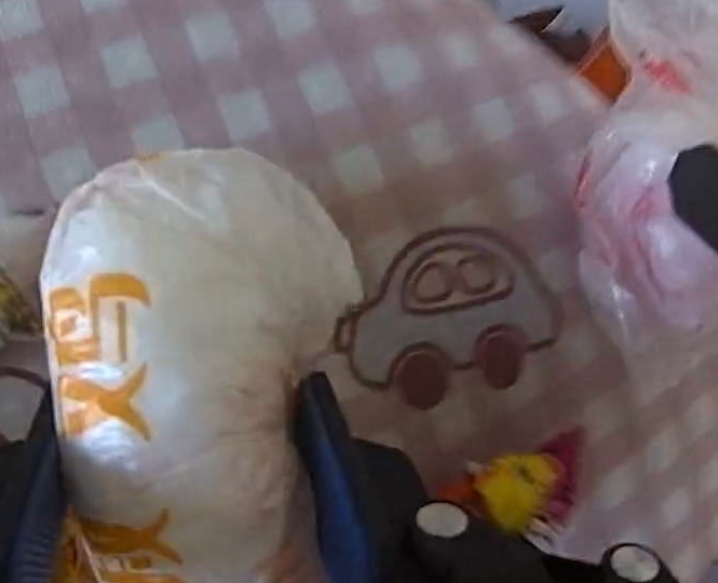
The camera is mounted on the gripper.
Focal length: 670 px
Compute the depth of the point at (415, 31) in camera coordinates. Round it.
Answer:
About 20 centimeters.
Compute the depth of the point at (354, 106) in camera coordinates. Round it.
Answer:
About 19 centimeters.
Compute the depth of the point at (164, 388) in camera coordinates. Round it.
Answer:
About 9 centimeters.
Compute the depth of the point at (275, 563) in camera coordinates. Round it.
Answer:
About 10 centimeters.
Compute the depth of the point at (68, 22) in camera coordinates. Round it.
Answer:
About 16 centimeters.
